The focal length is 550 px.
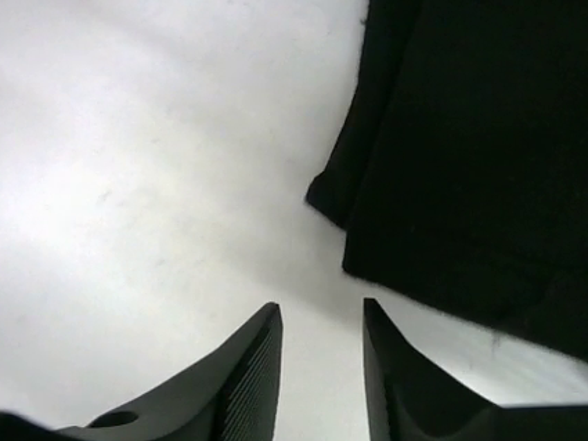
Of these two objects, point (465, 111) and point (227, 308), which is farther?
point (227, 308)

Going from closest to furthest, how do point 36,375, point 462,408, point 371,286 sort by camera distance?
point 462,408 → point 371,286 → point 36,375

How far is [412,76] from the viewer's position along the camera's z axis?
150mm

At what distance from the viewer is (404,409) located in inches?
2.92

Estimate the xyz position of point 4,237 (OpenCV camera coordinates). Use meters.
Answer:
(-0.118, 0.007, 0.231)

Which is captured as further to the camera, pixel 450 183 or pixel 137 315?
pixel 137 315

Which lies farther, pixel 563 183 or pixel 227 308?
pixel 227 308

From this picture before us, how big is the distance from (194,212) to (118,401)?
0.089 metres

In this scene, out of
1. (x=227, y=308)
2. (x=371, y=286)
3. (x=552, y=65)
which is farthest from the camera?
(x=227, y=308)

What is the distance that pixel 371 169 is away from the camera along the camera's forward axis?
16.1 cm

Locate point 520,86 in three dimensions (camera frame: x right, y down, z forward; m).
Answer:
(0.059, -0.035, 0.139)

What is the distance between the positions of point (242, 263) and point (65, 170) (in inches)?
3.14

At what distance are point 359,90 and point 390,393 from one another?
101 millimetres

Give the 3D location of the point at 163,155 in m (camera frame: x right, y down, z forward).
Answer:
(-0.045, -0.022, 0.194)

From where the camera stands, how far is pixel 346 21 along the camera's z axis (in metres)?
0.161

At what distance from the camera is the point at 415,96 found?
0.495 feet

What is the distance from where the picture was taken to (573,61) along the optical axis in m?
0.133

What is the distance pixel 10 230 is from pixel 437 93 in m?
0.179

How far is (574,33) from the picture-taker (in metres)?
0.132

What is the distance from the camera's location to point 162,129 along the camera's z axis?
193mm

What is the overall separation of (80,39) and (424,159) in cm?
12.9

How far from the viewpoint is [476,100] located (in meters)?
0.144

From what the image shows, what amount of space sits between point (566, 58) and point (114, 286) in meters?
0.172
